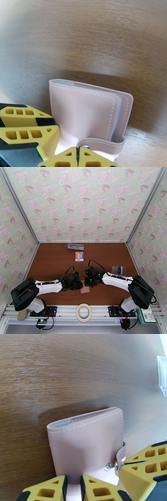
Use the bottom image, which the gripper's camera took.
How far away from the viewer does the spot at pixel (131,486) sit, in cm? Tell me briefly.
Relative to the camera, the spot at pixel (131,486) sits at a depth of 7.3 centimetres.

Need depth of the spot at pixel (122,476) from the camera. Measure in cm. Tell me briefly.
The camera is separated from the spot at pixel (122,476) by 8.7 centimetres.

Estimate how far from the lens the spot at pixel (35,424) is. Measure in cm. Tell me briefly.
The spot at pixel (35,424) has a depth from the camera of 7.6 centimetres.

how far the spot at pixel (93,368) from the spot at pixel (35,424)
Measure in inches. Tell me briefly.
distance from the spot at pixel (93,368) to the spot at pixel (35,424) is roughly 2.8 inches

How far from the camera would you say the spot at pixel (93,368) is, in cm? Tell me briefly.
Along the camera's viewing axis, the spot at pixel (93,368) is 10.2 centimetres out.

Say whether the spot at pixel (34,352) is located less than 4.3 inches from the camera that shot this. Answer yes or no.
Yes

